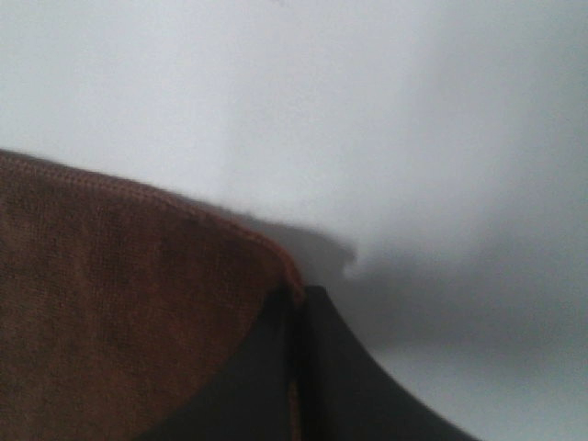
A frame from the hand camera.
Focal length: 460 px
1. Using depth, how far is the spot at pixel (89, 79) from the spot at pixel (382, 343)?
A) 11.8 cm
B) 20.4 cm
C) 6.8 cm
D) 35.4 cm
A
2. How far away does the spot at pixel (466, 211) sit from the point where this was shot?
A) 5.5 cm
B) 24.7 cm
C) 11.7 cm
D) 2.6 cm
C
3. I wonder if the spot at pixel (376, 30) is further away from the camera than the spot at pixel (89, 79).
A) No
B) Yes
A
4. please estimate depth for the stitched hem located at (185, 209)
A) 7.3 cm
B) 26.1 cm
C) 13.8 cm
C
5. Camera-to-spot at pixel (22, 227) range?
A) 8.1 cm
B) 4.2 cm
C) 15.6 cm
C
